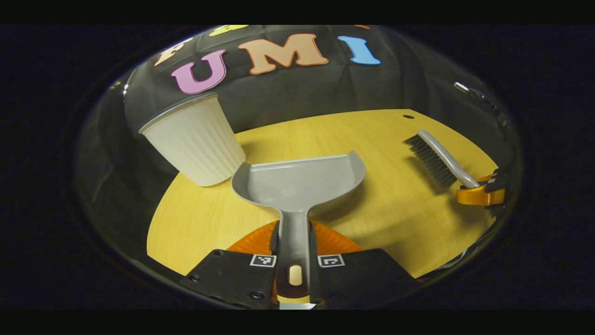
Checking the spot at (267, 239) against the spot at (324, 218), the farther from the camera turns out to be the spot at (324, 218).
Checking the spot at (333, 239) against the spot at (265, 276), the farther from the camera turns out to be the spot at (333, 239).
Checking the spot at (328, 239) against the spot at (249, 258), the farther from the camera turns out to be the spot at (328, 239).
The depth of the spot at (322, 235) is 4.2 inches.
